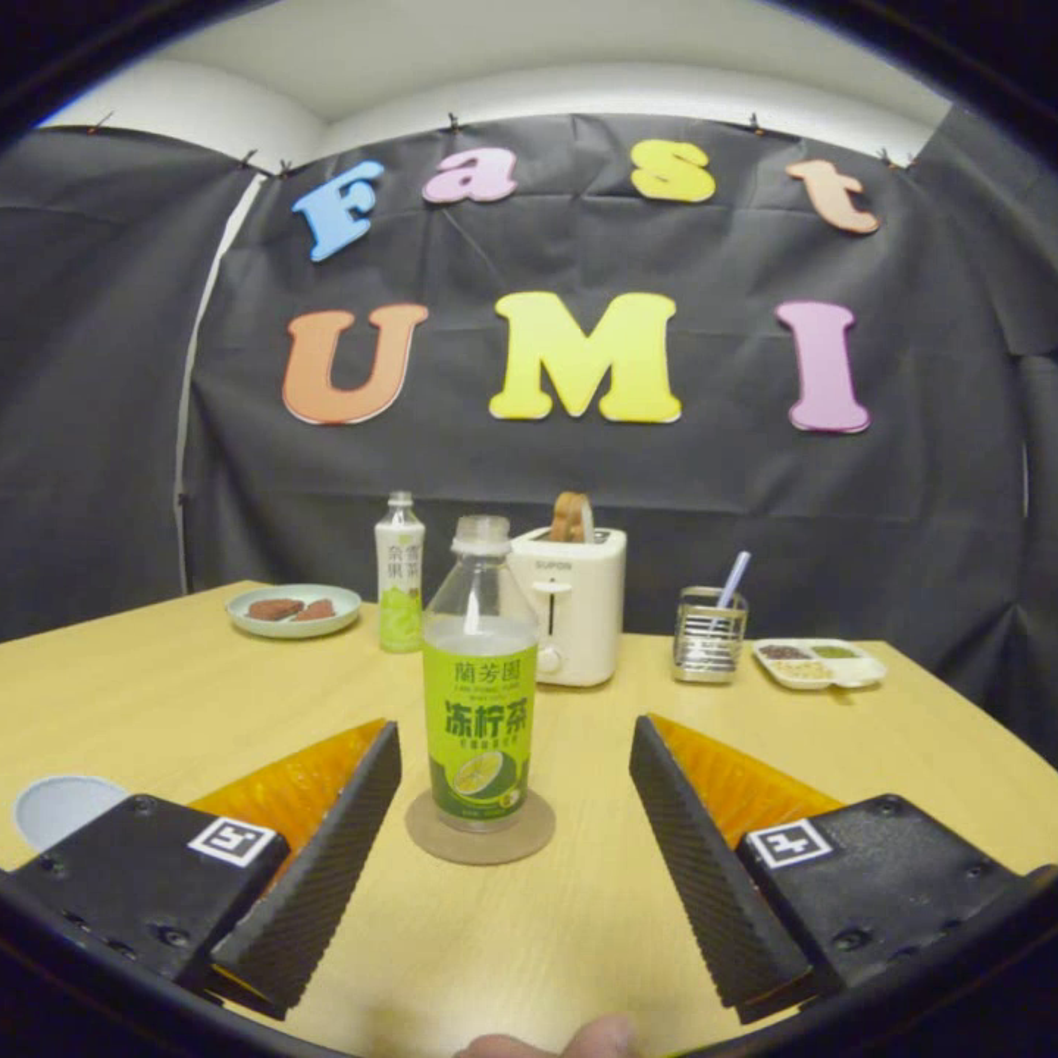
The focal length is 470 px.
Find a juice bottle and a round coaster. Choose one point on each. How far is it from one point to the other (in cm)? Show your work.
Juice bottle: at (481, 676), depth: about 21.1 cm
Round coaster: at (481, 830), depth: about 21.8 cm
Offset across the image: about 11.7 cm
Depth offset = 21.8 - 21.1 = 0.7 cm
Straight-line distance = sqrt(offset across the image^2 + depth offset^2) = sqrt(11.7^2 + 0.7^2) = 11.7 cm
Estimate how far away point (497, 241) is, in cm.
77.3
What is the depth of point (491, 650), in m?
0.213
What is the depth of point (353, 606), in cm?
62.7
